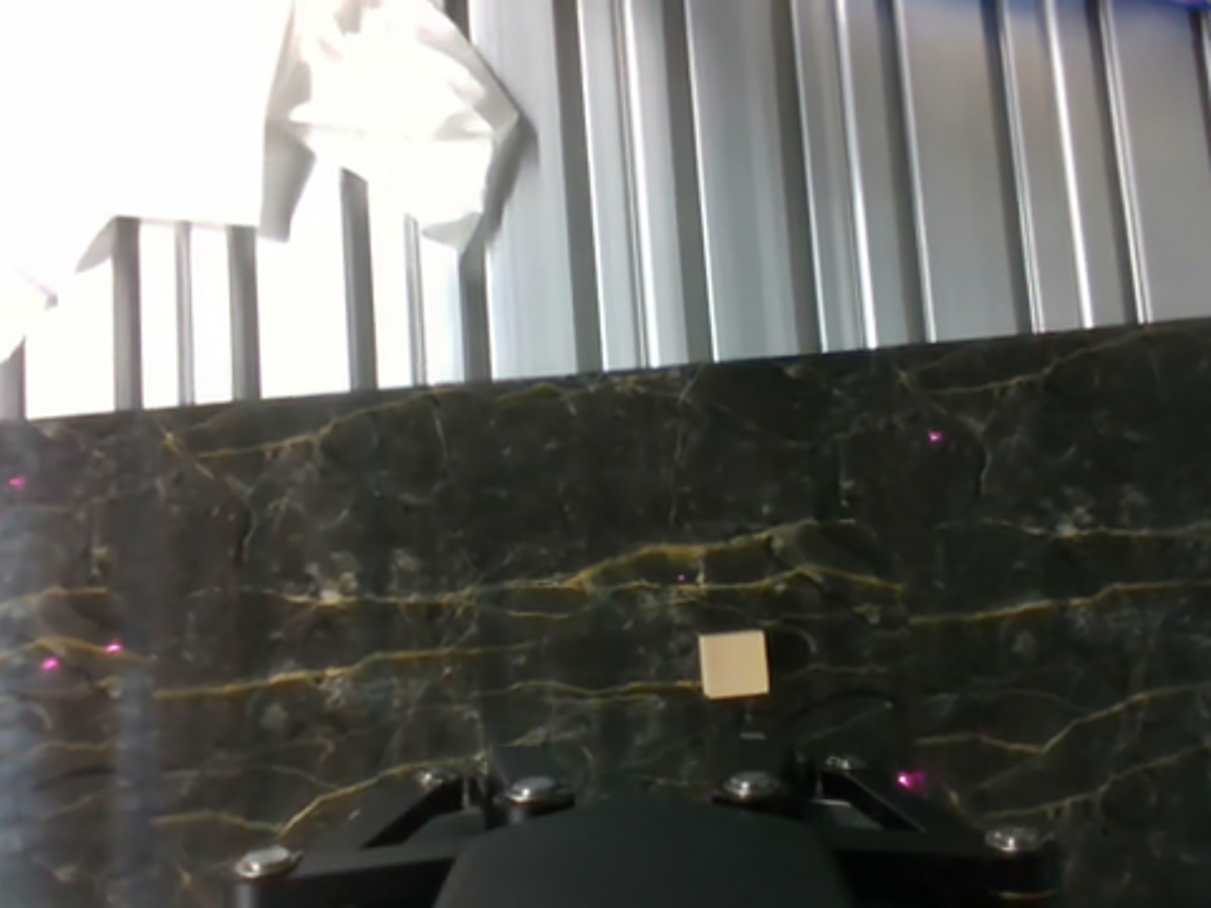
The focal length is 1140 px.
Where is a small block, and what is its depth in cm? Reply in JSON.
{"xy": [732, 651], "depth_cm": 37.9}
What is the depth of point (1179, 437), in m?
0.410
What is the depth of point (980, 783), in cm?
39.1
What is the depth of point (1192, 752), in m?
0.395
